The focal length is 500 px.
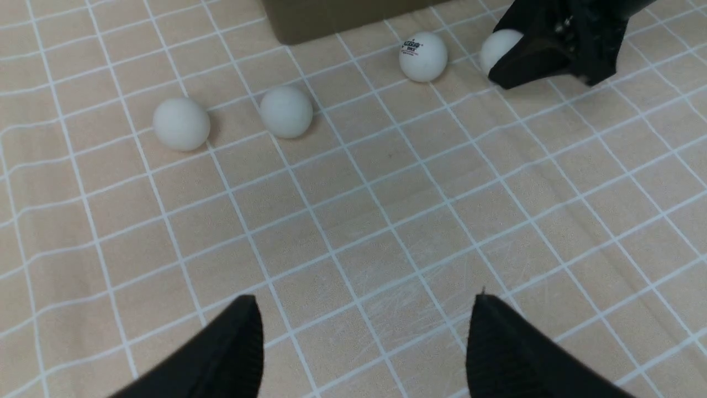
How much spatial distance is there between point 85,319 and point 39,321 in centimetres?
2.7

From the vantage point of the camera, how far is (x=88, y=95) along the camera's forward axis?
40.1 cm

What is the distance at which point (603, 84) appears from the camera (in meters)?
0.433

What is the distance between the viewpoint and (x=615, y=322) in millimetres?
333

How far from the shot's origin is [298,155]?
1.255 feet

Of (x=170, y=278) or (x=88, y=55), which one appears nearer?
(x=170, y=278)

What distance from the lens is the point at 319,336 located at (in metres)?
0.319

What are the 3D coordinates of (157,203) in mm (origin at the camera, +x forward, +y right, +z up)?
(358, -142, 2)

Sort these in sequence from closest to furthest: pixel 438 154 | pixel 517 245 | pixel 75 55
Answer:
pixel 517 245
pixel 438 154
pixel 75 55

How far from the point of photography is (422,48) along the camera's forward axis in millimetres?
392

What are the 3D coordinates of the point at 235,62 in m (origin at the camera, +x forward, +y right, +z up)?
(0.424, -0.102, 0.121)

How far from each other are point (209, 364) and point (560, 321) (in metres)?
0.299

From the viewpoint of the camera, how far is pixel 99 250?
1.115 ft

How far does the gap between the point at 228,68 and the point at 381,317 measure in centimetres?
24.4

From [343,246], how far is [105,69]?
25.3cm

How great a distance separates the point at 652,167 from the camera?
39.3 centimetres

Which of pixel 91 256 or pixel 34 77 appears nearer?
pixel 91 256

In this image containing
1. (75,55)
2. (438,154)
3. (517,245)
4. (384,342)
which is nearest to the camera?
(384,342)

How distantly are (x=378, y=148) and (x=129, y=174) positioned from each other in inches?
7.35

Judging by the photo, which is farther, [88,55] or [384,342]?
[88,55]

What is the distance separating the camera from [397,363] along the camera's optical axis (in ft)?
1.027

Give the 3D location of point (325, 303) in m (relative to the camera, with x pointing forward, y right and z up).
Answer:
(0.329, -0.020, -0.065)

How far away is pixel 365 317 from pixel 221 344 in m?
0.243
